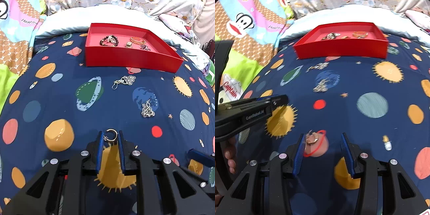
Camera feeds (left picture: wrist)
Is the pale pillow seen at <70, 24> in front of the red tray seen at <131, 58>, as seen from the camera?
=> No
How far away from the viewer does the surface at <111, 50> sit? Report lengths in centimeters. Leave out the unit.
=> 17.0
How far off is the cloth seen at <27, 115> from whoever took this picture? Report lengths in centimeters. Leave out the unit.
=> 13.4
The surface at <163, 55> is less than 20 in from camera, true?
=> Yes
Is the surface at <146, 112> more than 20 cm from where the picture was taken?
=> No
